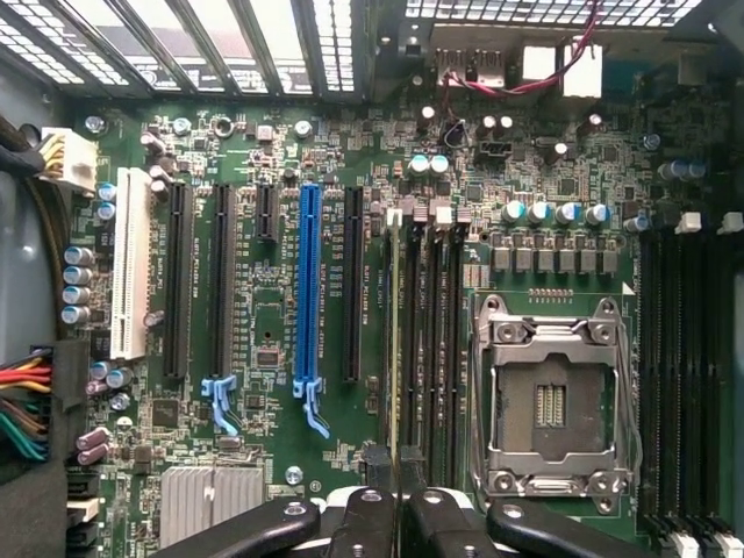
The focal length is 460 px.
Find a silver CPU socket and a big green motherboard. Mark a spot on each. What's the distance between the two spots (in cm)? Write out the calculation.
Silver CPU socket: at (552, 395), depth ≈ 21.8 cm
Big green motherboard: at (267, 384), depth ≈ 21.7 cm
Offset in the image plane ≈ 13.6 cm
Depth offset = 21.8 - 21.7 = 0.1 cm
Straight-line distance = √(offset in the image plane² + depth offset²) = √(13.6² + 0.1²) = 13.6 cm
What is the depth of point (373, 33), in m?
0.166
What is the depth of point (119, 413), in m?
0.216
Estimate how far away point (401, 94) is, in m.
0.223
